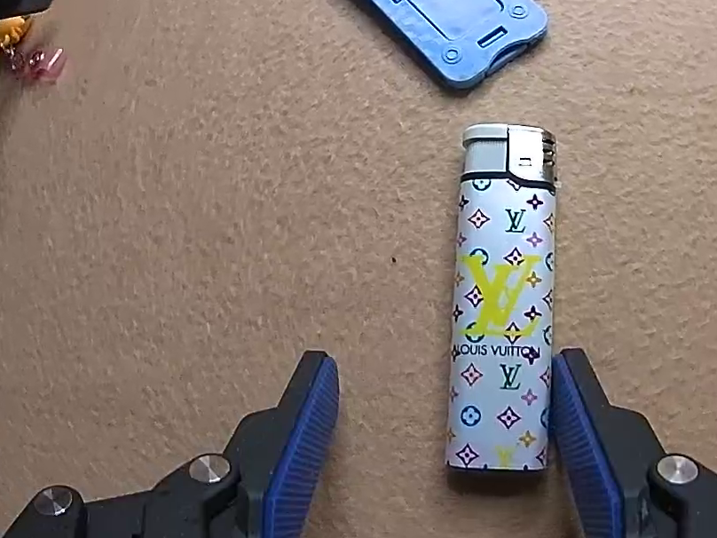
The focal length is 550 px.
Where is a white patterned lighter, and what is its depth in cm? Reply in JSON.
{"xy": [500, 378], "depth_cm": 12.2}
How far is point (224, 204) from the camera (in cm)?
16.0
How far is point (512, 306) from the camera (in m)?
0.127
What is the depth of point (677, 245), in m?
0.138
